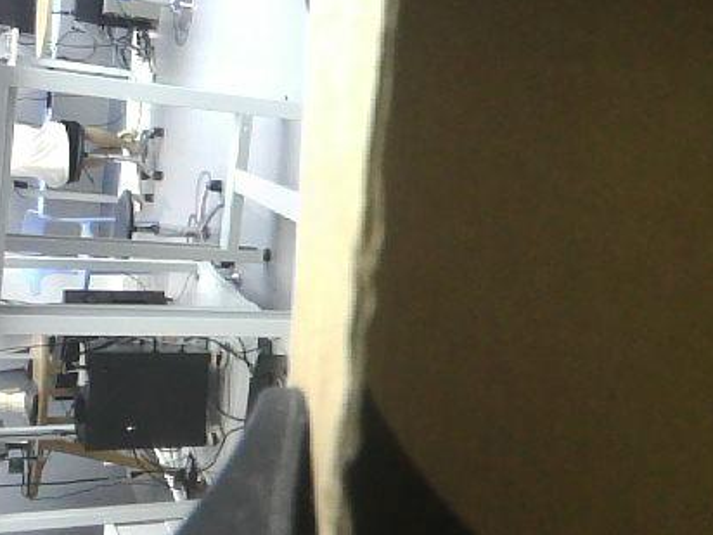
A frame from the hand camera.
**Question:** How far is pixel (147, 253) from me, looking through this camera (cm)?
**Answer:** ~359.2 cm

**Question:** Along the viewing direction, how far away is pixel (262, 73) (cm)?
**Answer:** ~350.3 cm

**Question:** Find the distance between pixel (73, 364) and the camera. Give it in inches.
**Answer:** ~143.3 in

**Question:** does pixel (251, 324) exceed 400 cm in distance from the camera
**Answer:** No

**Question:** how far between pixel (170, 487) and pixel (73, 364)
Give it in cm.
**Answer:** ~74.3 cm

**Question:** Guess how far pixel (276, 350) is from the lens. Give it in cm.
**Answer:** ~336.6 cm

